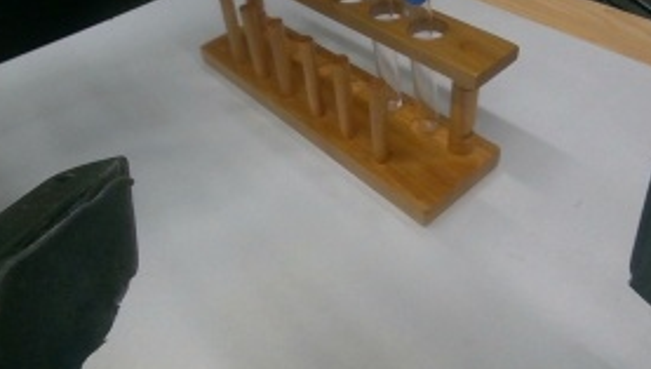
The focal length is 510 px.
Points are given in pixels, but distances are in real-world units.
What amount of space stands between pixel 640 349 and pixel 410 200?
0.410 feet

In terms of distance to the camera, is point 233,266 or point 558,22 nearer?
point 233,266

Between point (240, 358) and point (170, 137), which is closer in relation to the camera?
point (240, 358)

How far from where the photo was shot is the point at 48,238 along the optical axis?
2.61 inches

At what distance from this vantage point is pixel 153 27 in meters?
0.469

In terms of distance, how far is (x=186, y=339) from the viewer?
0.256 metres

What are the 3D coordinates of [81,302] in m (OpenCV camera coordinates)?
(-0.035, 0.017, 0.074)

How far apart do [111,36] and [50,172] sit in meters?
0.176

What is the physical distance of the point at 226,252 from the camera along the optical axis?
0.289 meters

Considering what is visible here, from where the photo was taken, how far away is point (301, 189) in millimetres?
315

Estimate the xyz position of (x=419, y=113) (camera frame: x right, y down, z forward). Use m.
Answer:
(0.059, -0.044, 0.318)

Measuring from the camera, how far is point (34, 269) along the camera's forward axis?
0.064 metres

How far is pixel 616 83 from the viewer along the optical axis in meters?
0.352

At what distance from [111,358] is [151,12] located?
35.1 centimetres

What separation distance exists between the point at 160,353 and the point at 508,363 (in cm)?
16.2

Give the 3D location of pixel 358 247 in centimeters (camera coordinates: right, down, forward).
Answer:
(1.8, 3.4, 28.2)

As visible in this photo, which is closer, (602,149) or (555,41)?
(602,149)

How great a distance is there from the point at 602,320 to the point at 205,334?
0.189 meters

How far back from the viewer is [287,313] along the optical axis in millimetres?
259

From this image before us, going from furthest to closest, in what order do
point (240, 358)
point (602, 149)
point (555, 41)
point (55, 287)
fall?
point (555, 41)
point (602, 149)
point (240, 358)
point (55, 287)

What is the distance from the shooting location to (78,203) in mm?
74

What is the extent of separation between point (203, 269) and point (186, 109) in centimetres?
14.6

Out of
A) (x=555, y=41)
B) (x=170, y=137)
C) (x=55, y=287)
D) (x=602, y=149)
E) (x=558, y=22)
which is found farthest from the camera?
(x=558, y=22)
